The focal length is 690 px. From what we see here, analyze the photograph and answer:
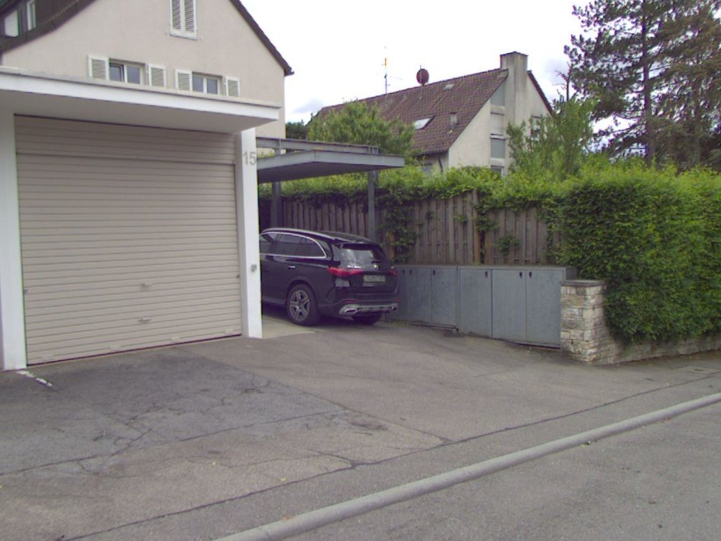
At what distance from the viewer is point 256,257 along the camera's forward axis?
10708 mm

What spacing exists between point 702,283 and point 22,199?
444 inches

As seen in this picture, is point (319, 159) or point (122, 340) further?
point (319, 159)

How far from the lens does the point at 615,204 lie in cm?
1140

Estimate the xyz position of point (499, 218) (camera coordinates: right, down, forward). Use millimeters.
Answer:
(2509, -927, 13236)

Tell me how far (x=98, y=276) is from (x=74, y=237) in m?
0.60

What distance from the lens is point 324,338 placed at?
1089cm

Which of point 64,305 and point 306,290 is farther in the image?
point 306,290

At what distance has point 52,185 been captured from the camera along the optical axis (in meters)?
8.43

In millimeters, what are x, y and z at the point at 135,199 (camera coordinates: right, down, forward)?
(-3120, -953, 9324)

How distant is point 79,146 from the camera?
8.67 metres

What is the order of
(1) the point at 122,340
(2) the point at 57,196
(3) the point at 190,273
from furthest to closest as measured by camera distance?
1. (3) the point at 190,273
2. (1) the point at 122,340
3. (2) the point at 57,196

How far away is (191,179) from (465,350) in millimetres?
5088

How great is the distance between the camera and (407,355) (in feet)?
34.2

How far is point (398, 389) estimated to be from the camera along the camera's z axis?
8.12 metres

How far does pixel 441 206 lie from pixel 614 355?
4.20 metres

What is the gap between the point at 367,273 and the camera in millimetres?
12178

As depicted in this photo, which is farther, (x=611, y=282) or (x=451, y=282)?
(x=451, y=282)

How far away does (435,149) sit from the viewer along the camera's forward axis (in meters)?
35.8

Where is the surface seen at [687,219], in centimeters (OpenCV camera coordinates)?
(520, -79, 1194)

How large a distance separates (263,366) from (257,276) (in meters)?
4.77

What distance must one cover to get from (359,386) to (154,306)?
340cm

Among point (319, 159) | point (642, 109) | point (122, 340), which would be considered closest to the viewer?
point (122, 340)
